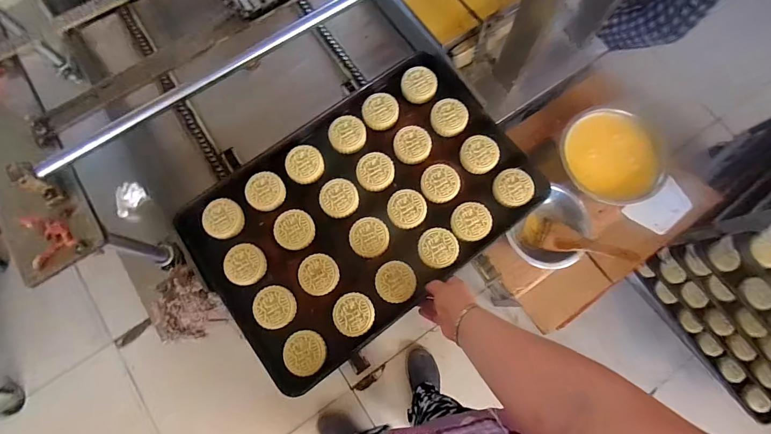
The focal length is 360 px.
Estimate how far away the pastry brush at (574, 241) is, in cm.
77.2
